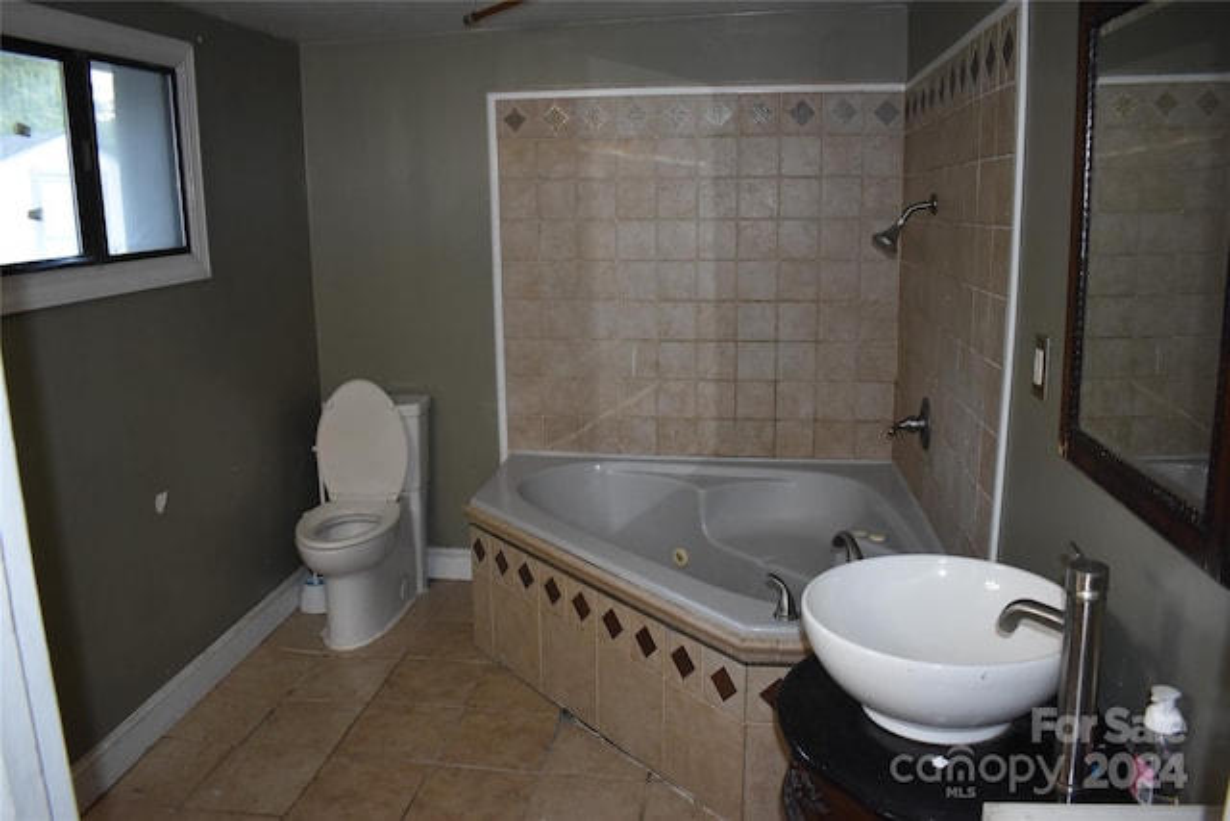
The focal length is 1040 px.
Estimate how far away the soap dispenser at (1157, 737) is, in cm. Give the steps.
Edges: (1167, 685), (1157, 804)
Actual size ≈ 16.3 cm
Size in the image = √((1167 − 1157)² + (804 − 685)²) = 119 px
Depth = focal length × actual size ÷ size in the image = 1040 × 16.3 ÷ 119 = 142.5 cm
